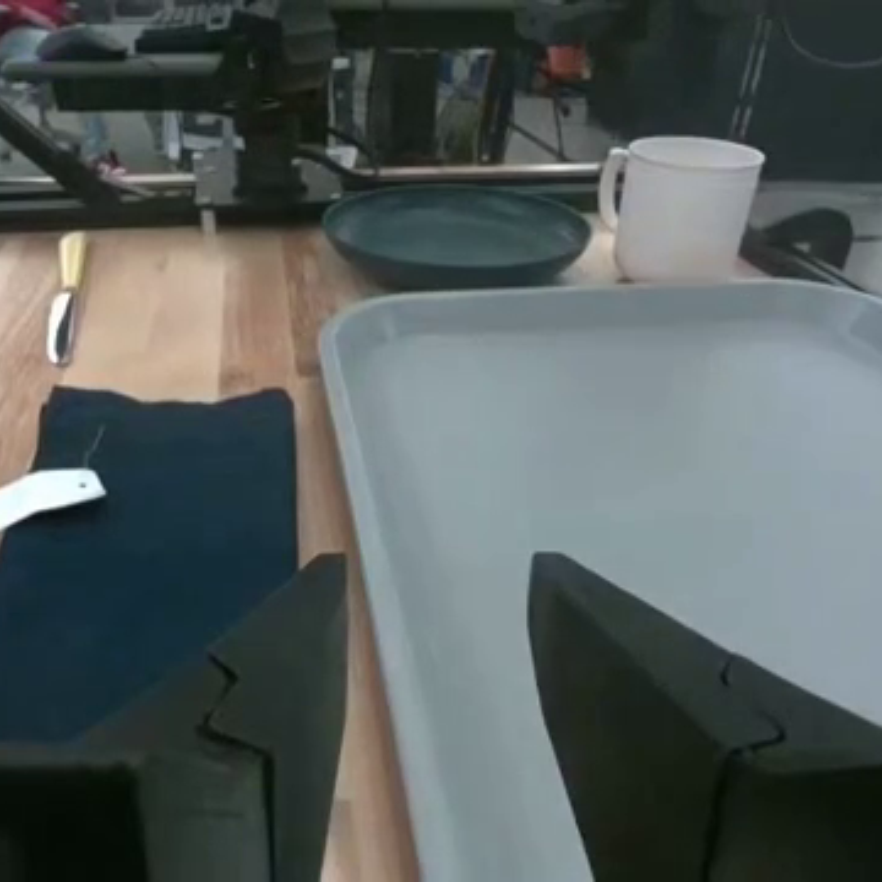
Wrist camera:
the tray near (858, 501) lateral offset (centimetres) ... right by 20.8
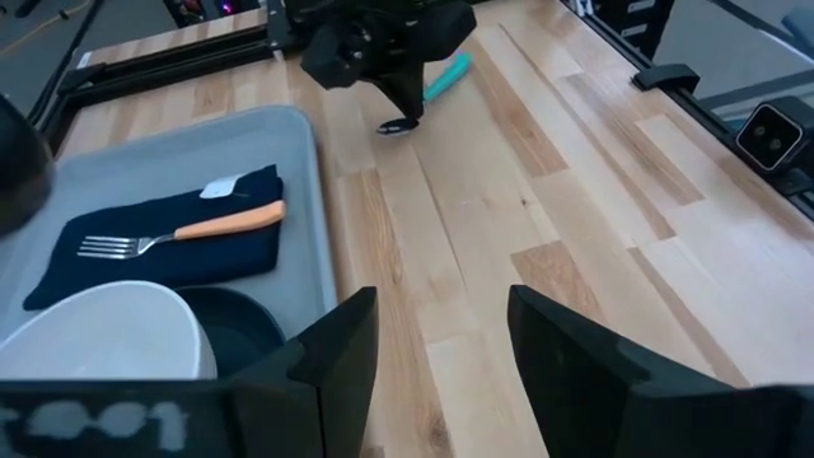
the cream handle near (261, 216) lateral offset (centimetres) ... left by 14.8
